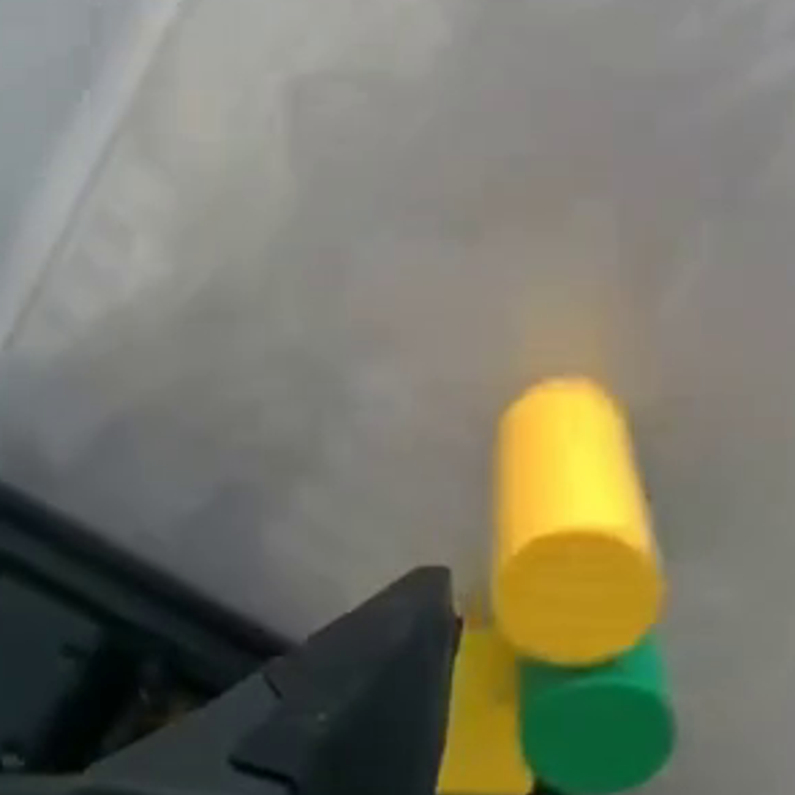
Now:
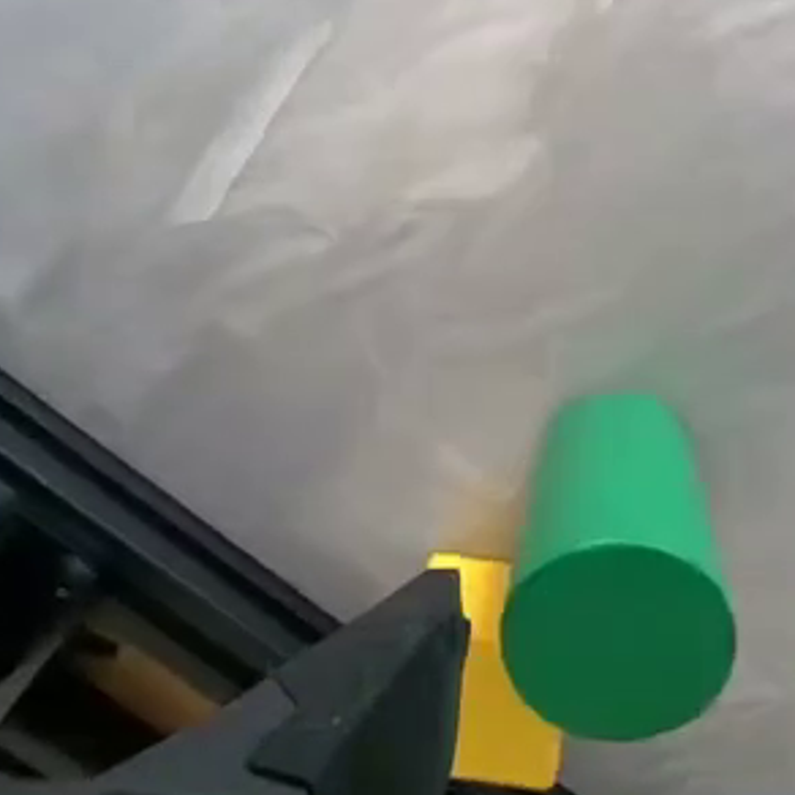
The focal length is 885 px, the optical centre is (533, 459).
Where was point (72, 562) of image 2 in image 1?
[147, 667]
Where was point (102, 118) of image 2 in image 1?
[139, 331]
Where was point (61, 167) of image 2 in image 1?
[106, 368]
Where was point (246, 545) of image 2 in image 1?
[273, 631]
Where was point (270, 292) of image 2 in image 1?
[284, 450]
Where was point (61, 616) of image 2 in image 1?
[140, 711]
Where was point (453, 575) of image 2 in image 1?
on the gripper
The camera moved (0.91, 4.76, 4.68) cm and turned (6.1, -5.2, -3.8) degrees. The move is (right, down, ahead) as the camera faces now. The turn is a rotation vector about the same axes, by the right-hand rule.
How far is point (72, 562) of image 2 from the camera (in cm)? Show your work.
In image 1: (147, 667)
Lens distortion: small
Without the rotation = (147, 667) rotated by (-6.1, 5.2, 3.8) degrees = (214, 736)
Disparity in y = 736 - 562 = 174 px
Pixels from centre = 736 - 459 = 277 px
Depth = (focal length × move down - pixels from centre × move ahead) / disparity = (885 × 4.76 - 277 × 4.68) / 174 = (4212.6 - 1296.36) / 174 = 2916.24 / 174 = 16.8 cm
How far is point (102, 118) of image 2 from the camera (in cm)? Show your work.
In image 1: (139, 331)
Lens distortion: small
Without the rotation = (139, 331) rotated by (-6.1, 5.2, 3.8) degrees = (241, 407)
Disparity in y = 407 - 118 = 289 px
Pixels from centre = 407 - 459 = -52 px
Depth = (focal length × move down - pixels from centre × move ahead) / disparity = (885 × 4.76 - (-52) × 4.68) / 289 = (4212.6 - (-243.36)) / 289 = 4455.96 / 289 = 15.4 cm
